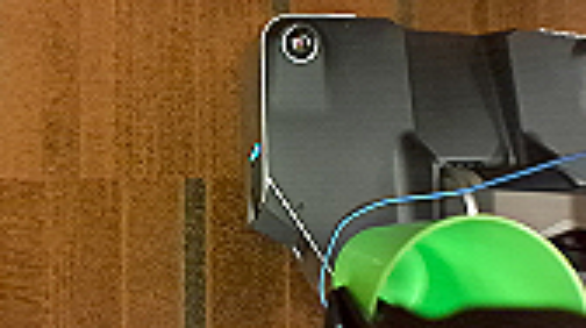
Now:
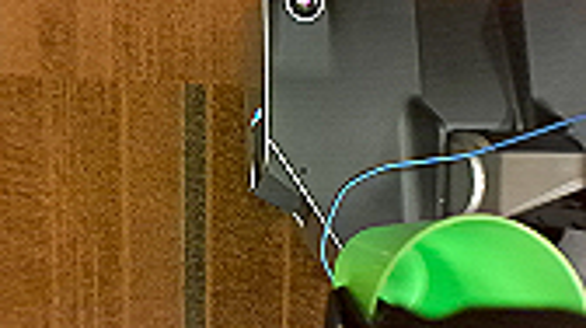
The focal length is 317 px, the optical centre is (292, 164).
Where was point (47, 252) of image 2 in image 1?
out of view
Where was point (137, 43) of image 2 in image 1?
[138, 142]
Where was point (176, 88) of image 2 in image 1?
[175, 183]
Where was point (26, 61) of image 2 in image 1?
[29, 165]
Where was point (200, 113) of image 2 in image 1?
[200, 207]
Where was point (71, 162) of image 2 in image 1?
[71, 262]
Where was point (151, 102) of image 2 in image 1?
[151, 199]
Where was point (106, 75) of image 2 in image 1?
[107, 174]
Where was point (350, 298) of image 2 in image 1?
on the gripper
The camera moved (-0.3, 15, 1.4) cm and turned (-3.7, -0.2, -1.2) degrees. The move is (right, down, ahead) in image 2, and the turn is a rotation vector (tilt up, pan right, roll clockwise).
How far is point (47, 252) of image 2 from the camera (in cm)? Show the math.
In image 1: out of view, so can't triangulate
Estimated depth ≈ 62.8 cm
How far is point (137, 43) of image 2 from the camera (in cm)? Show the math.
In image 1: (138, 142)
Lens distortion: small
With the camera's turn undone = (138, 142) rotated by (3.7, 0.2, 1.2) degrees = (139, 118)
Shift in y = 118 − 43 = 75 px
Pixels from centre = 118 − 164 = -46 px
Depth = (focal length × move down − pixels from centre × move ahead) / shift = (317 × 15 − (-46) × 1.4) / 75 = (4755 − (-64.4)) / 75 = 4819.4 / 75 = 64.3 cm
